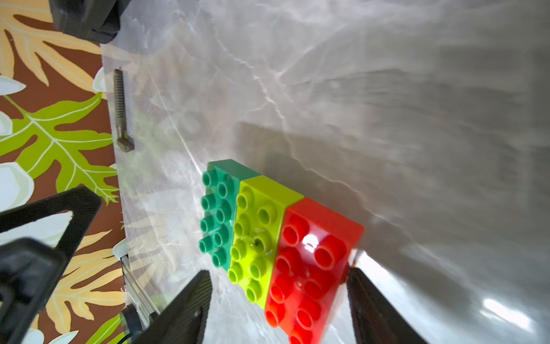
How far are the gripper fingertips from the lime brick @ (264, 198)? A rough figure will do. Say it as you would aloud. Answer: Four centimetres.
